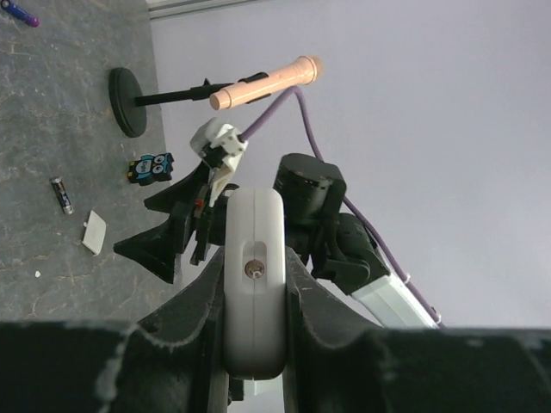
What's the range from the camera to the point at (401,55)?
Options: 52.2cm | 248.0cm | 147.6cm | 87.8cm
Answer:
87.8cm
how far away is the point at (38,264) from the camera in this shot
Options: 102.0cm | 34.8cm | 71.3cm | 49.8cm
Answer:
34.8cm
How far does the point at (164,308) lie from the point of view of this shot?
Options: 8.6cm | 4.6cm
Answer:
8.6cm
